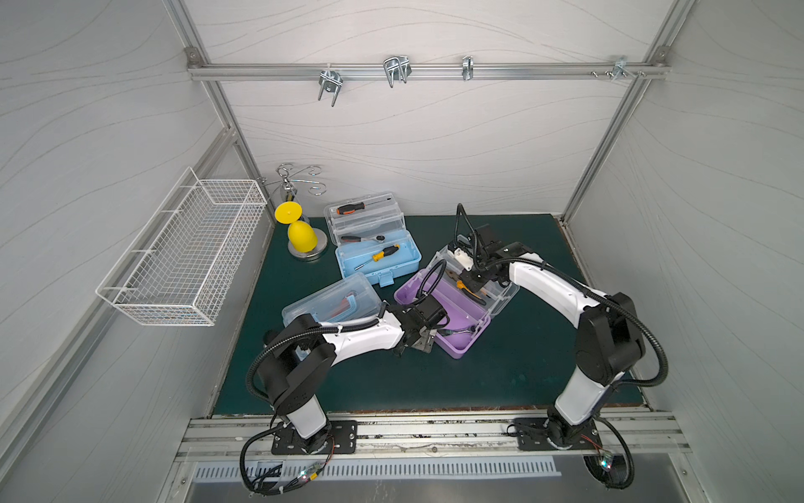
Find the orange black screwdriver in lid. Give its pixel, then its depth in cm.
(344, 210), 105.9 cm
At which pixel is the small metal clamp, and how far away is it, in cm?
(467, 69), 80.5 cm
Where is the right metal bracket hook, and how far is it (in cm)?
(620, 66), 78.5 cm
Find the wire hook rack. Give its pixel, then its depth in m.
(289, 181), 0.920 m
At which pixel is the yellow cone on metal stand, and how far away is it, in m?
(305, 241), 0.968 m
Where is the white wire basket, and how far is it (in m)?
(183, 264), 0.698 m
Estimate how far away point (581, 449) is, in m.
0.734
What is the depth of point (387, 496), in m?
0.676
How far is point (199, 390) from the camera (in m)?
0.795
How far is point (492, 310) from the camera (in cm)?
87.5
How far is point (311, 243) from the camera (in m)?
0.995
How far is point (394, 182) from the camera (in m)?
1.136
